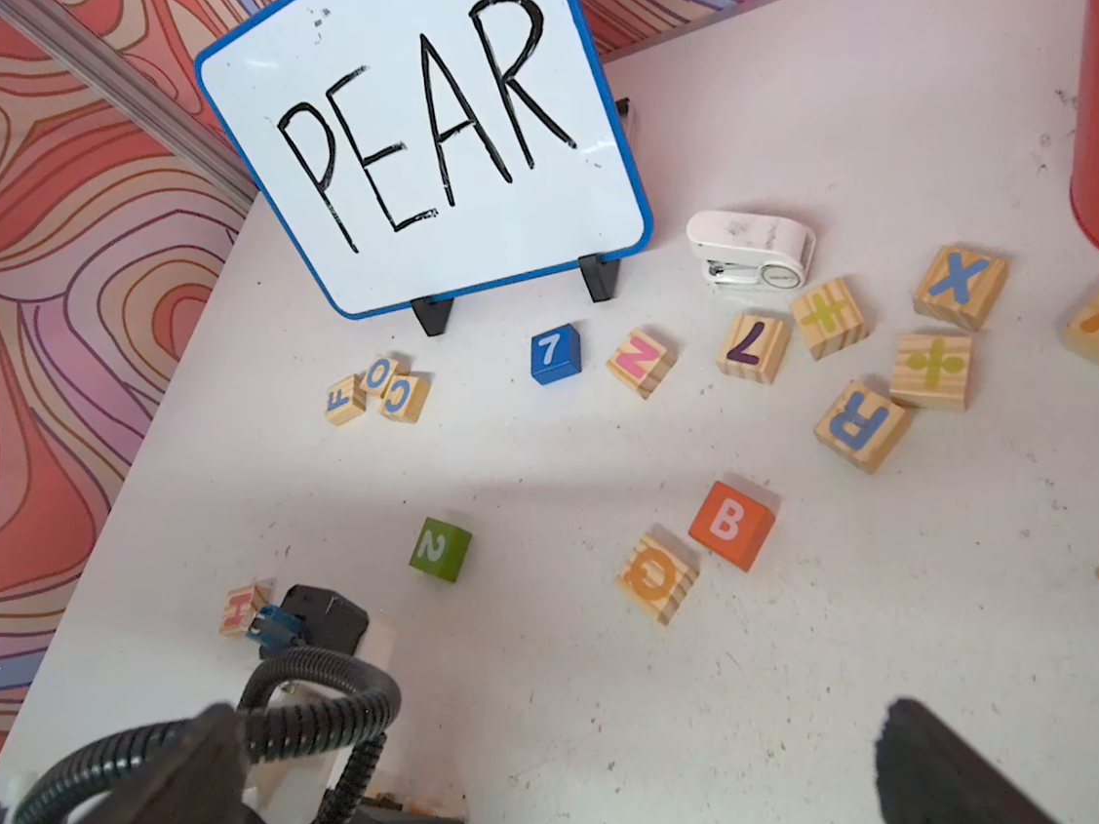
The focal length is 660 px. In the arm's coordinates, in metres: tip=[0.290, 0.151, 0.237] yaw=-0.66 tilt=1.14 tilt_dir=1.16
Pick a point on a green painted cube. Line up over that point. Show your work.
Green painted cube: at (439, 554)
Where the gripper would land: (850, 817)
Offset right in the image ≈ -0.210 m
Offset up in the image ≈ 0.131 m
Image right, in the arm's axes = (cos(yaw), sin(yaw)) = (cos(-0.66), sin(-0.66)) = (0.790, -0.613)
Image up, in the arm's axes = (-sin(yaw), cos(yaw)) = (0.613, 0.790)
Move = offset right × image right + offset up × image up = -0.210 × (0.790, -0.613) + 0.131 × (0.613, 0.790) = (-0.086, 0.232) m
Target = tip + move = (0.290, 0.151) + (-0.086, 0.232) = (0.204, 0.383) m
Length of the move = √((-0.086)² + 0.232²) = 0.247 m
Lined up already (within 0.02 m)? 0.247 ≥ 0.02, so no
